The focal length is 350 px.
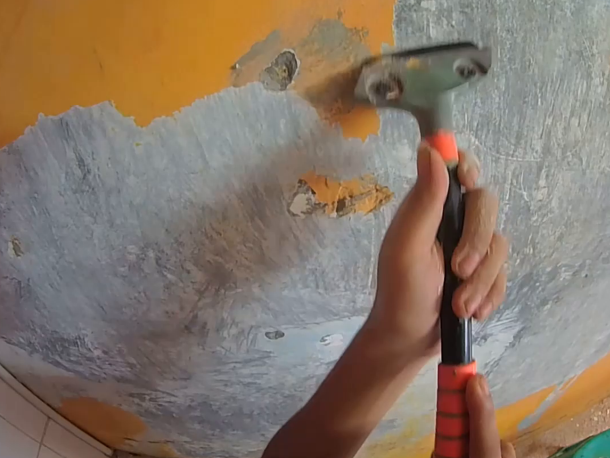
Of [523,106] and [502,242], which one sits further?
[523,106]

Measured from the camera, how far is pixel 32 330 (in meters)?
0.383

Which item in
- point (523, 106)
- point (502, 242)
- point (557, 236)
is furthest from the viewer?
point (557, 236)

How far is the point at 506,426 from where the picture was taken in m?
0.881

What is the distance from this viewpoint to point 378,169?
27.1 cm

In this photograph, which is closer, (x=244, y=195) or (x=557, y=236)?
(x=244, y=195)

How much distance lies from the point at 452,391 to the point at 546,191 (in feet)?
0.810

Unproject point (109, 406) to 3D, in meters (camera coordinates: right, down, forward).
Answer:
(-0.378, 0.348, 0.538)

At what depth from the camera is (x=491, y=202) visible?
0.591ft

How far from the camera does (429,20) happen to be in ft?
0.651

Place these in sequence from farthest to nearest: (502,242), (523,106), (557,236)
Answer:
(557,236) → (523,106) → (502,242)

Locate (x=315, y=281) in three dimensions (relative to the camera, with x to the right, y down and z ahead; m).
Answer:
(0.010, 0.052, 0.344)

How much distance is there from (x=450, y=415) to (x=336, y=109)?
215 millimetres

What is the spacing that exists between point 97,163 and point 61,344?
1.092 feet

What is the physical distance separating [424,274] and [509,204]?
0.197 m

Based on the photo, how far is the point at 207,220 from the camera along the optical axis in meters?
0.289

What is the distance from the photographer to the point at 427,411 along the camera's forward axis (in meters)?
0.642

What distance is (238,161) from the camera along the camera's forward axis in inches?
10.15

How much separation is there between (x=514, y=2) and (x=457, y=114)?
0.105m

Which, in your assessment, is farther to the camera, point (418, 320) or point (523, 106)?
point (523, 106)

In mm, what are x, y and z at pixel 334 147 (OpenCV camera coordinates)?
(22, -61, 258)

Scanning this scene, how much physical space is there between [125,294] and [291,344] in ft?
0.667

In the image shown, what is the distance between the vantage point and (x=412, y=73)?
0.202 meters
